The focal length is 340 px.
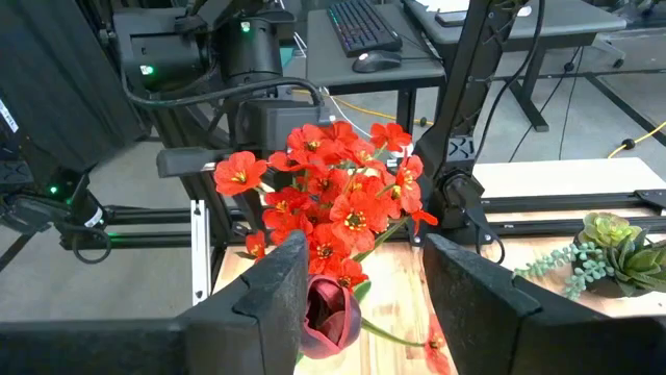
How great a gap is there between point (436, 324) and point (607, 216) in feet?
0.90

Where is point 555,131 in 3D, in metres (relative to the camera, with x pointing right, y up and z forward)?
(1.404, 0.370, 2.176)

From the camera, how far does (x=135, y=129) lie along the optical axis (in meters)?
2.28

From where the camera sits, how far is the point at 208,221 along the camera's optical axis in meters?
0.49

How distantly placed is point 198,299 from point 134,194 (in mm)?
1690

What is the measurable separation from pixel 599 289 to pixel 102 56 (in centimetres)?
249.9

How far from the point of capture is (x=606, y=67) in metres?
2.75

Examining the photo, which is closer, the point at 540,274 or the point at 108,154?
the point at 540,274

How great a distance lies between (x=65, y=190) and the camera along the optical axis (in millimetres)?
512

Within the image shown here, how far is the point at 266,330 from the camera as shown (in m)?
0.06

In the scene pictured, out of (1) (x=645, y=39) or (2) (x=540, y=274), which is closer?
(2) (x=540, y=274)

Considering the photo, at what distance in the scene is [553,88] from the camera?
2.59 meters

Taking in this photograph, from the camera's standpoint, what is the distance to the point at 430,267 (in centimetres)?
9.7

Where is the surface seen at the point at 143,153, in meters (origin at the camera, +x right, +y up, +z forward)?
(-1.286, 0.227, 2.175)

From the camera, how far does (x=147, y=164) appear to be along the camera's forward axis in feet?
6.82

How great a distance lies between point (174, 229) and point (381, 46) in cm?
67.9

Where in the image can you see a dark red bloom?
(328,311)
